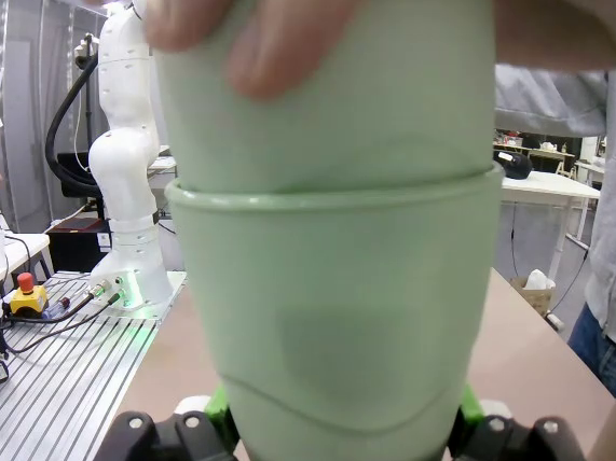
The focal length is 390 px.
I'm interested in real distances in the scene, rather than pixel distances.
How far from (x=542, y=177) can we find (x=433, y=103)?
246.0cm

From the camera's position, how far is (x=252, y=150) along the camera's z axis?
6.5cm

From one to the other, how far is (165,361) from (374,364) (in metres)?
0.449

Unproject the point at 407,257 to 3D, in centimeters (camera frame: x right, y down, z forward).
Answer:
(1.7, 0.5, 6.6)

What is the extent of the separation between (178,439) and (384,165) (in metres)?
0.085

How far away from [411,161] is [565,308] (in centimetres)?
297.5

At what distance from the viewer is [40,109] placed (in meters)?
3.474

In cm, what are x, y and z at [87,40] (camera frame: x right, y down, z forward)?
(-136.5, -118.7, 192.2)

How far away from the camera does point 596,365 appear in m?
0.492

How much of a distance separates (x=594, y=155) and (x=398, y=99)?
6.850m

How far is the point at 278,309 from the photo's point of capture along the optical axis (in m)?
0.072

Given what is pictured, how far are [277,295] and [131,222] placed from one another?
2.611ft

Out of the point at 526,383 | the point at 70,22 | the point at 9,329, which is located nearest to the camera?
the point at 526,383

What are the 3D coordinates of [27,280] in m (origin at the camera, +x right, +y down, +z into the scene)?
(-0.655, 0.109, 0.729)

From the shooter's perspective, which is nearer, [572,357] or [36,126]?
[572,357]

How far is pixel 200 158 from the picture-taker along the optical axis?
0.070 m

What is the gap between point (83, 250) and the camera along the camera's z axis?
7.043 ft

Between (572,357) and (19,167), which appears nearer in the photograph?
(572,357)

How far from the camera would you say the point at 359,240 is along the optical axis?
2.54 inches

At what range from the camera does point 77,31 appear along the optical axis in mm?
3838

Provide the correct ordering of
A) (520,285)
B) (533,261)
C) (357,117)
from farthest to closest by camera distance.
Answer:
(533,261) > (520,285) > (357,117)

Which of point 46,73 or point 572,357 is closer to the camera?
point 572,357

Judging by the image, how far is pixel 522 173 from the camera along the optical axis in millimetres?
1890
